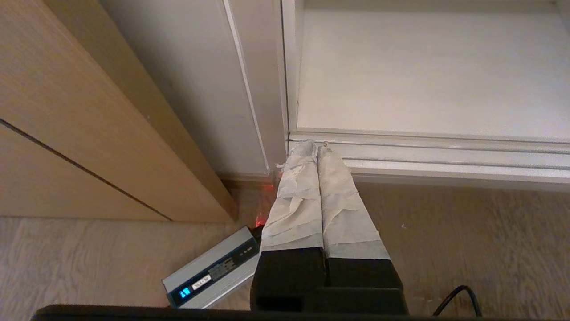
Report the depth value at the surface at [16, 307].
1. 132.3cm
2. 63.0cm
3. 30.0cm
2
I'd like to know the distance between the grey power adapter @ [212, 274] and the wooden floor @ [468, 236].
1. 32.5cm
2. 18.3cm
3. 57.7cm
3
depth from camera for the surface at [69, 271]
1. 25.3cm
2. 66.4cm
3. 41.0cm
2
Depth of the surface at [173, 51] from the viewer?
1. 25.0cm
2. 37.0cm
2
